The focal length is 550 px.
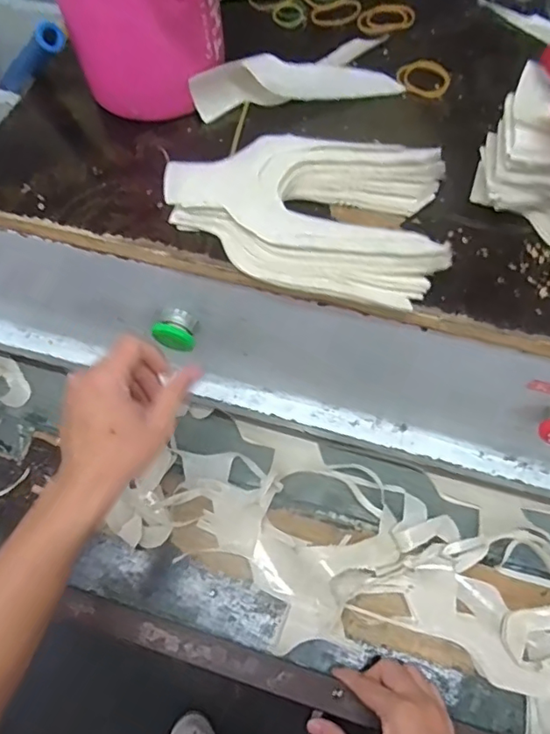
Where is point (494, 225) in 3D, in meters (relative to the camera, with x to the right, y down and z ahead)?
(0.157, -0.101, 0.390)

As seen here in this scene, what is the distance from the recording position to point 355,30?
50.5 cm

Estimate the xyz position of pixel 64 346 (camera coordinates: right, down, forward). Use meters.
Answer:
(-0.235, -0.023, 0.611)

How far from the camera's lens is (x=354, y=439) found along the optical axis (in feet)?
1.82

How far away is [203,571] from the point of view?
57.2cm

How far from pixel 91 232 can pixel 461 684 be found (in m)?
0.52

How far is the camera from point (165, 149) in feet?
1.43

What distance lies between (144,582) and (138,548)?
0.115 ft

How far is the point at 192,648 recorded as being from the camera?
51.3 cm

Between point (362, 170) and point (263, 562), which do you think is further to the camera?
point (263, 562)

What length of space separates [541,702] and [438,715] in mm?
128

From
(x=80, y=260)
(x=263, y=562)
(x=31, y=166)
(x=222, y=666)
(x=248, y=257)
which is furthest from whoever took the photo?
(x=80, y=260)

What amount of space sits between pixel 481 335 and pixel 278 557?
0.33 metres

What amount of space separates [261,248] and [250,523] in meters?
0.32

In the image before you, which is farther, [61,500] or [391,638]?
[391,638]

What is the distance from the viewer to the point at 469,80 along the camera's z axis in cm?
46.5

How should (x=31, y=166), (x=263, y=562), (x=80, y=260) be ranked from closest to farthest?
(x=31, y=166)
(x=263, y=562)
(x=80, y=260)

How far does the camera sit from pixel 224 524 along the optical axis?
584 millimetres

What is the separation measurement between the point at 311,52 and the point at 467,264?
26.0 cm

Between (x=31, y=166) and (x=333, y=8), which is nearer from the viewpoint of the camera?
(x=31, y=166)

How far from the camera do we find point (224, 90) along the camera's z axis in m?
0.44

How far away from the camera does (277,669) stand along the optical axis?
0.50 meters

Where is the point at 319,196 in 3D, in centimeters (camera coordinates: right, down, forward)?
(3.2, -12.4, 39.7)
